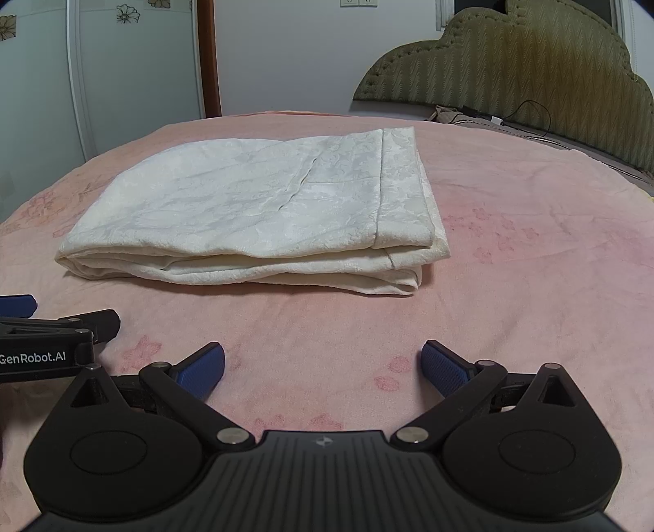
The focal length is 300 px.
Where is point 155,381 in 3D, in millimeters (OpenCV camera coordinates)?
(-50, 30, 74)

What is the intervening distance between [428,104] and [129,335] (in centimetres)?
153.2

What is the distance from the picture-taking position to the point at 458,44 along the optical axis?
1021 mm

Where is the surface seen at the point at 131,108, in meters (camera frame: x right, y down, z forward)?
(-0.814, -0.698, 0.924)

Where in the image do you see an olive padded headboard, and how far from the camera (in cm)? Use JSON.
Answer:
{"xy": [510, 61], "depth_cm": 98.4}

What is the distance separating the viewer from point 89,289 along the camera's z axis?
0.596ft

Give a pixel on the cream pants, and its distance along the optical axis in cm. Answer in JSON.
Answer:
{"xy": [253, 213], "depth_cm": 20.0}

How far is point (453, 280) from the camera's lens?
0.616ft

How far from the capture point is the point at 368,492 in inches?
1.74

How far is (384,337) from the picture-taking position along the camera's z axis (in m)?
0.15

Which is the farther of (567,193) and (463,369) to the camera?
(567,193)

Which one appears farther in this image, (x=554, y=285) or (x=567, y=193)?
(x=567, y=193)

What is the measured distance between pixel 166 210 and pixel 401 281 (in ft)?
0.59

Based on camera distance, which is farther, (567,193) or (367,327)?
(567,193)

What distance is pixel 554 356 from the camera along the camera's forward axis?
0.14 m

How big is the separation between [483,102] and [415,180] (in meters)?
1.40

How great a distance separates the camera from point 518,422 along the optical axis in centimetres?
5.5

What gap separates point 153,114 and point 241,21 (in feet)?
2.37

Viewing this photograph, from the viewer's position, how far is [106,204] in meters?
0.20
